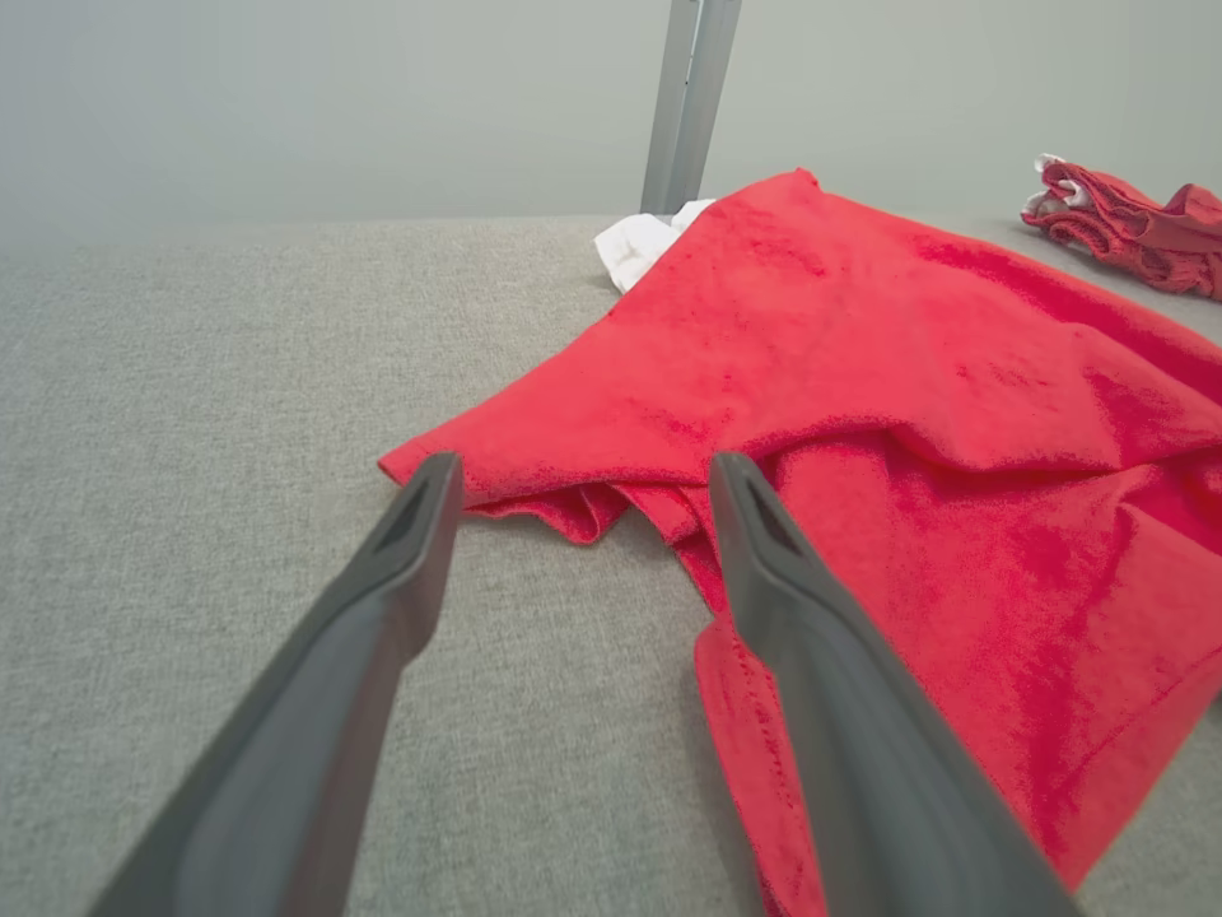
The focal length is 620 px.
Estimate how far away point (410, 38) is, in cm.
57.2
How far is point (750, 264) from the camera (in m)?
0.258
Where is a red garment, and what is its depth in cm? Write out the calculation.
Location: (1071, 494)
Opposite edges: (675, 246), (1153, 780)
Span in the image = √((1153 - 675)² + (780 - 246)²) = 717 px
True span ≈ 23.4 cm
Distance from the camera = focal length · true span / span in the image = 620 · 23.4 / 717 = 20.2 cm
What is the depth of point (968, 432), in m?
0.200
